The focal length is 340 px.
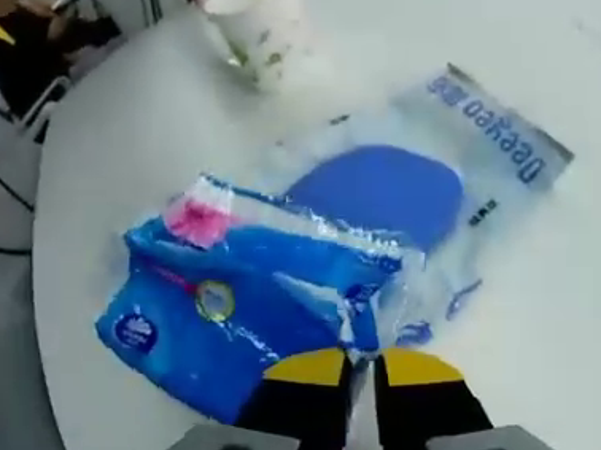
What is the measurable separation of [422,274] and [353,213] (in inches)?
1.82

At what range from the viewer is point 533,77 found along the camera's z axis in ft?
0.611

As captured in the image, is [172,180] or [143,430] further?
[172,180]

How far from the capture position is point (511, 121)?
148 mm

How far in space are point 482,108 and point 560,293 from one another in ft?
0.359

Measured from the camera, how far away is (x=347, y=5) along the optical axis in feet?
0.958

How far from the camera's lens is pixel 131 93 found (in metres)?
0.330

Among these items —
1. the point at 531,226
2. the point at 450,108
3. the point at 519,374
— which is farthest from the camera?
the point at 450,108

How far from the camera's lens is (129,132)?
0.288 metres

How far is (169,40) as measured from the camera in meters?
0.371

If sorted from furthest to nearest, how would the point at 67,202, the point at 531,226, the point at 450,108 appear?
the point at 67,202
the point at 450,108
the point at 531,226

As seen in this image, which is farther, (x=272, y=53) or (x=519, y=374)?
(x=272, y=53)

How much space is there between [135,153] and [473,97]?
0.874ft

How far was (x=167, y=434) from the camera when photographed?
0.494 ft

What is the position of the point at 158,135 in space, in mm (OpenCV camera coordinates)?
(-126, -73, 268)

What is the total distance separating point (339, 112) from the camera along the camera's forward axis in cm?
21.8

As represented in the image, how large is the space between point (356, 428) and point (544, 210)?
146 mm

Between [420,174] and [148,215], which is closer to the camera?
[420,174]

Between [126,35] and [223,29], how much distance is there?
1610mm

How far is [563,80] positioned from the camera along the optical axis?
6.95 inches

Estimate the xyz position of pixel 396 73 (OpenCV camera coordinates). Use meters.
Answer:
(0.069, -0.111, 0.221)

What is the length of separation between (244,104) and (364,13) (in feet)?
0.503

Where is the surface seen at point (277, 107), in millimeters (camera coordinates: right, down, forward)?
(-19, -86, 238)
